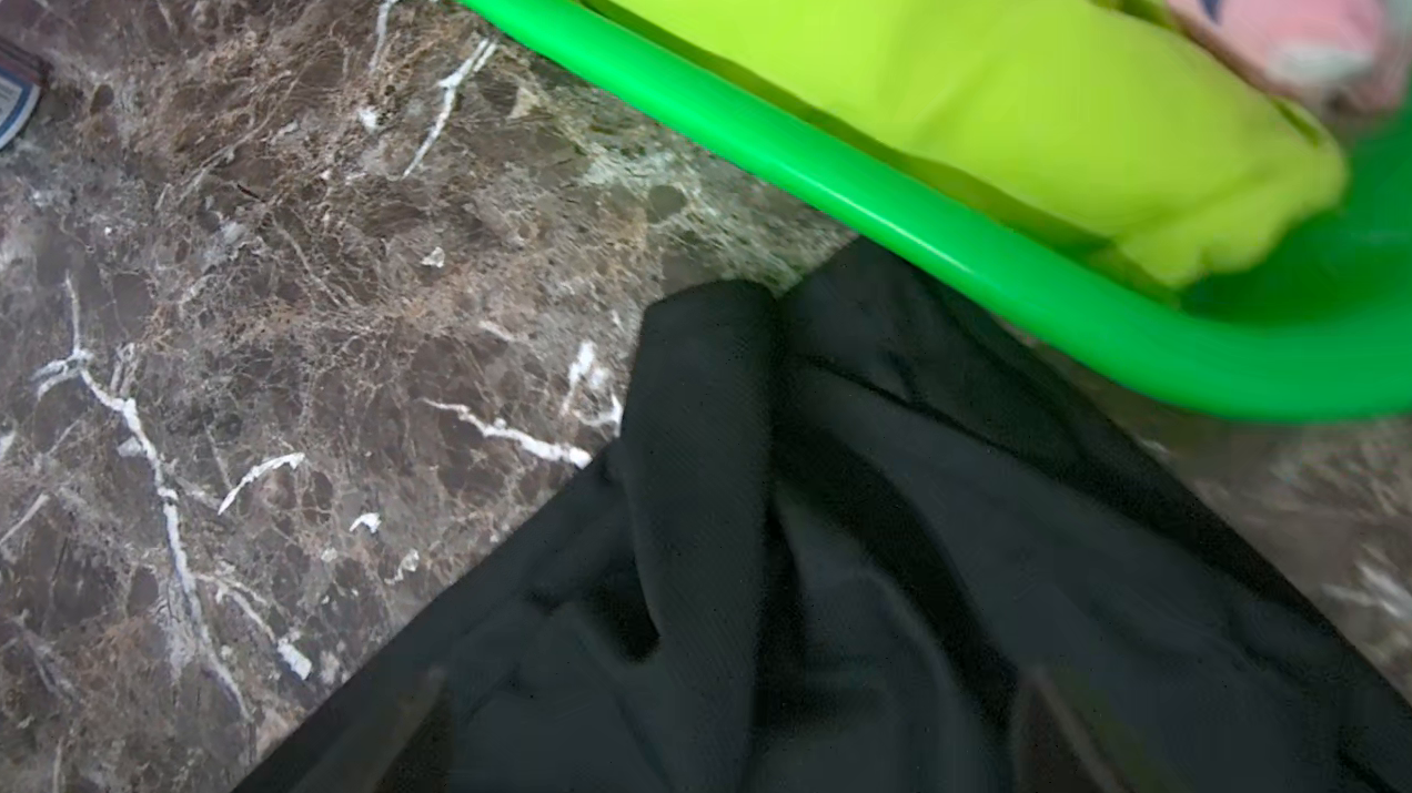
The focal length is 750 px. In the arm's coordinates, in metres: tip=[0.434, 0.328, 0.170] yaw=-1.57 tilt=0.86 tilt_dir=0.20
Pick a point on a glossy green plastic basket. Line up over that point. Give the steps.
Glossy green plastic basket: pixel (1403, 297)
Spot straight below the gripper: (834, 655)
Gap right in the picture ≈ 0.124 m
Gap up in the picture ≈ 0.068 m
Picture right, in the arm's axes = (cos(yaw), sin(yaw)) = (cos(-1.57), sin(-1.57)) = (0.001, -1.000)
Picture up, in the arm's axes = (-sin(yaw), cos(yaw)) = (1.000, 0.001)
Move = gap right × picture right + gap up × picture up = 0.124 × (0.001, -1.000) + 0.068 × (1.000, 0.001) = (0.068, -0.124) m
Target = tip + move = (0.434, 0.328) + (0.068, -0.124) = (0.502, 0.204) m
Length of the move = √(0.068² + (-0.124)²) = 0.141 m
Lined up to begin with (within 0.02 m)? 0.141 ≥ 0.02, so no
